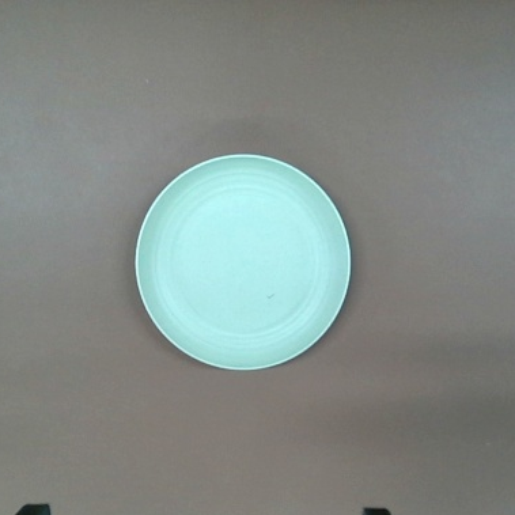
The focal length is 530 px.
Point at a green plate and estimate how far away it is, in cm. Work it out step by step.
Position in the image: (243, 264)
Endpoints: (135, 262), (351, 262)
Apparent size = 351 - 135 = 216 px
Physical size: about 22.8 cm
Distance from the camera = focal length * physical size / apparent size = 530 * 22.8 / 216 = 55.9 cm
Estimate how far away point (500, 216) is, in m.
0.563
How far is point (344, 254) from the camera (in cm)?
55.2
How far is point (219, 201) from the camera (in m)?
0.560
